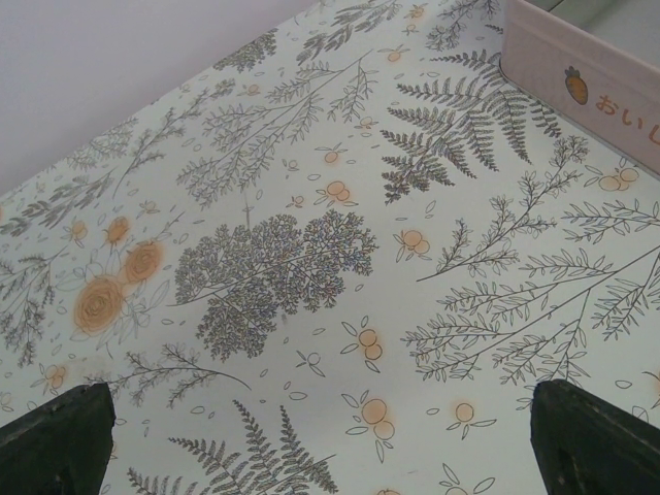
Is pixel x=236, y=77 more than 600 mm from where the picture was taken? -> no
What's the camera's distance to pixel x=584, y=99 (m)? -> Estimated at 0.238 m.
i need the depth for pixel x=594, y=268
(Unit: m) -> Roughly 0.223 m from the viewpoint.
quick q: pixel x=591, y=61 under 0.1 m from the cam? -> no
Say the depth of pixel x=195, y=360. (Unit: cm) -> Estimated at 25.9 cm.
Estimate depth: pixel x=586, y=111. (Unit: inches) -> About 9.6 in.
